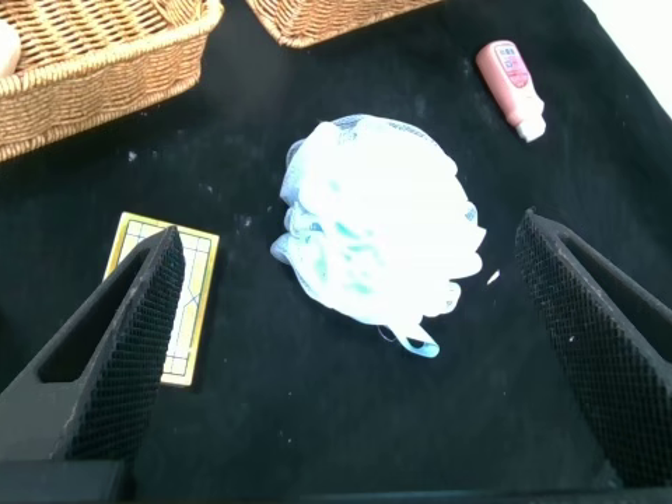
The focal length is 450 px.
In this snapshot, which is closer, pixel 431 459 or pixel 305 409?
pixel 305 409

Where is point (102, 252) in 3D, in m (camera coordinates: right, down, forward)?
(-0.147, 0.000, 0.278)

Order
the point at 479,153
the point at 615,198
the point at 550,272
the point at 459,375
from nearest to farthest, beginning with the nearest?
the point at 550,272 < the point at 459,375 < the point at 479,153 < the point at 615,198

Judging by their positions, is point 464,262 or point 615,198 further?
point 615,198

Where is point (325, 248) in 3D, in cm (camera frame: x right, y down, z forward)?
(-0.7, -0.2, 27.6)

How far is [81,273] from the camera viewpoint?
0.269m

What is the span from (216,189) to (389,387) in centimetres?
19.4

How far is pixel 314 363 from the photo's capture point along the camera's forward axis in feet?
1.045

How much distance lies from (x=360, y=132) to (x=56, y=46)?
216mm

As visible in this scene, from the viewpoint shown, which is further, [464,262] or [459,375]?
[459,375]

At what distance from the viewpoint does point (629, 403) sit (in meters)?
0.085

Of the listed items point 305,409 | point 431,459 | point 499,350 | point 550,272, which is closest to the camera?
point 550,272

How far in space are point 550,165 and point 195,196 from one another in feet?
1.312

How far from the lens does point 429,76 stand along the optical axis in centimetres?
47.6

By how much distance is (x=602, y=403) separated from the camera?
9.3cm

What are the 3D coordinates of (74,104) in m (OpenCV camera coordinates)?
(-0.160, -0.091, 0.268)

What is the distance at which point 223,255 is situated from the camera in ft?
1.030

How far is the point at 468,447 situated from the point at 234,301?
0.210 metres

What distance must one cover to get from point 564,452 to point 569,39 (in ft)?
1.754

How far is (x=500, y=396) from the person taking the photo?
380 mm

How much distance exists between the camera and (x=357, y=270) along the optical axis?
0.901ft

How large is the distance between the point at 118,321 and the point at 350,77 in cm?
38.8

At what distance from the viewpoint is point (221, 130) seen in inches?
13.56
